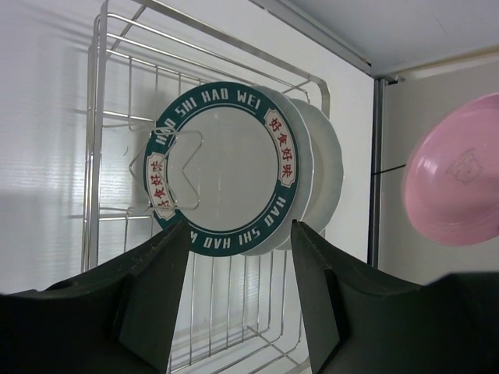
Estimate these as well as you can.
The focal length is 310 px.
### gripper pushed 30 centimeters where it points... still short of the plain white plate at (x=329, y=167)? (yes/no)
No.

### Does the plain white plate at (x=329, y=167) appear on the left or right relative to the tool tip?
right

